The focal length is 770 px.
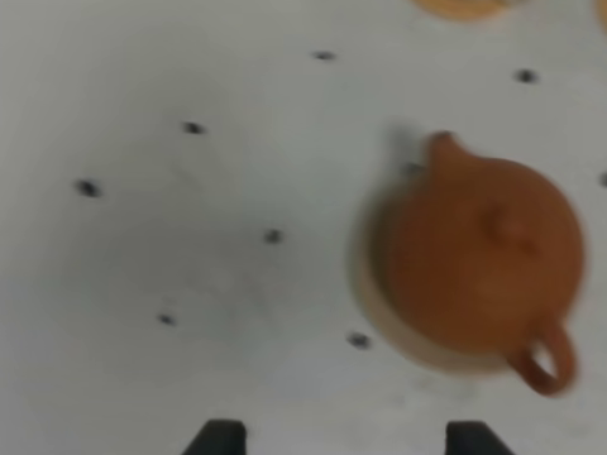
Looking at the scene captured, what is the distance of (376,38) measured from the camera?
419mm

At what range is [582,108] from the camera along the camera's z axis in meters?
0.396

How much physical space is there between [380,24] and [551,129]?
10.8cm

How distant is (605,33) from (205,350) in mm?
264

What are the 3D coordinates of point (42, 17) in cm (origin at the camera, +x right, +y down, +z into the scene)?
(-14.6, -11.8, 44.3)

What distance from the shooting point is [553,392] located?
343mm

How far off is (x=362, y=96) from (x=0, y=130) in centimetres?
19.3

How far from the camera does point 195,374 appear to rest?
36.4cm

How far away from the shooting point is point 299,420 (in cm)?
35.4

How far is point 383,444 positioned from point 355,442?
1.3 cm

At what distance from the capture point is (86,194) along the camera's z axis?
0.401 m

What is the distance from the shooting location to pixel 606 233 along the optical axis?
374 millimetres

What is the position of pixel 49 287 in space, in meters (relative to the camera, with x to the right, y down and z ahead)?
(-0.125, 0.030, 0.384)

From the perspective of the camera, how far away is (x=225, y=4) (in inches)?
17.16
